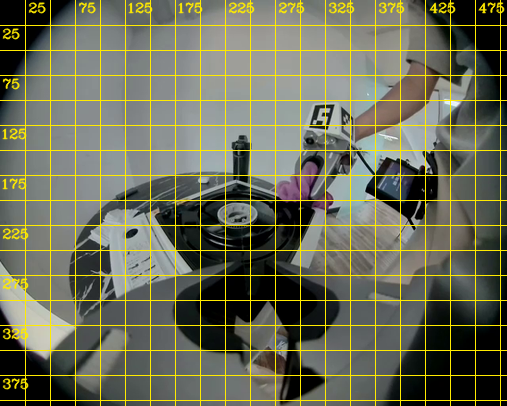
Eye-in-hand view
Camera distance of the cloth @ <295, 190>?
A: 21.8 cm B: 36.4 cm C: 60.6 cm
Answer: A
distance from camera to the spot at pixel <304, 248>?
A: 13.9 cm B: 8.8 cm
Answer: A
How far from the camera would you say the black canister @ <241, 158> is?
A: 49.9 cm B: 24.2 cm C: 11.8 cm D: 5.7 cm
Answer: A
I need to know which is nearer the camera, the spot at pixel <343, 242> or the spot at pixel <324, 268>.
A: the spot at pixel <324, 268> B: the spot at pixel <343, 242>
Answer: A
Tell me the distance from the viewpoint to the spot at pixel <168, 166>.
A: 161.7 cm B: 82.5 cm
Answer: B
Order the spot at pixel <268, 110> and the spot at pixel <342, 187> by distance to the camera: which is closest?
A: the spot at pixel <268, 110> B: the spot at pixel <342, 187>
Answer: A
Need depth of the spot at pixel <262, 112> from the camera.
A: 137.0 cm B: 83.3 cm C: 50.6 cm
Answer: B
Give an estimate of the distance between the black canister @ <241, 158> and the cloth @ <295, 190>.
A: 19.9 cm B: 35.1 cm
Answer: B
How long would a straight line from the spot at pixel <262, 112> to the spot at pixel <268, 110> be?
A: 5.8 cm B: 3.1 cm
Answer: A
